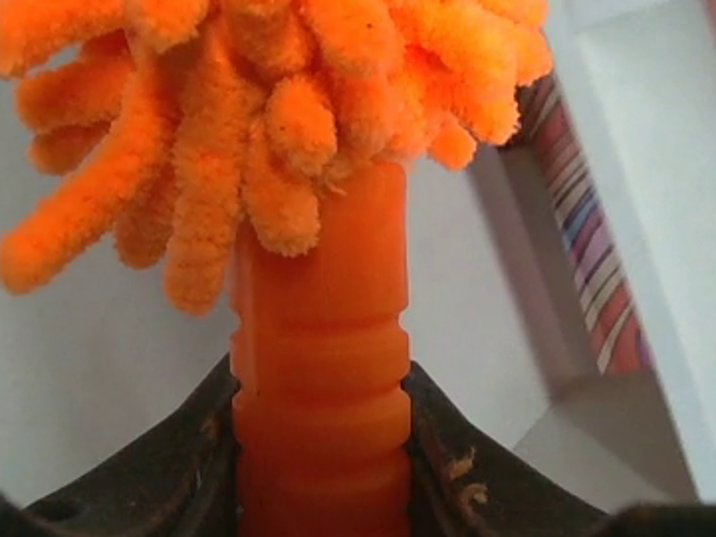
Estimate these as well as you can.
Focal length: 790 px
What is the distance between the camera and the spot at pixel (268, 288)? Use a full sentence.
The spot at pixel (268, 288) lies at roughly 10.3 cm from the camera.
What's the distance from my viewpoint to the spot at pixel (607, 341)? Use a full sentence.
The spot at pixel (607, 341) lies at roughly 75.8 cm from the camera.
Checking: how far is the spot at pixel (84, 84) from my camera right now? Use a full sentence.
The spot at pixel (84, 84) is at a depth of 9.4 cm.
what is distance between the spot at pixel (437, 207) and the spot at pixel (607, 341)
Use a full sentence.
The 3D distance between the spot at pixel (437, 207) and the spot at pixel (607, 341) comes to 42.7 cm.
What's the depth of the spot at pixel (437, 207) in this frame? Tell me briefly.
The spot at pixel (437, 207) sits 39.4 cm from the camera.
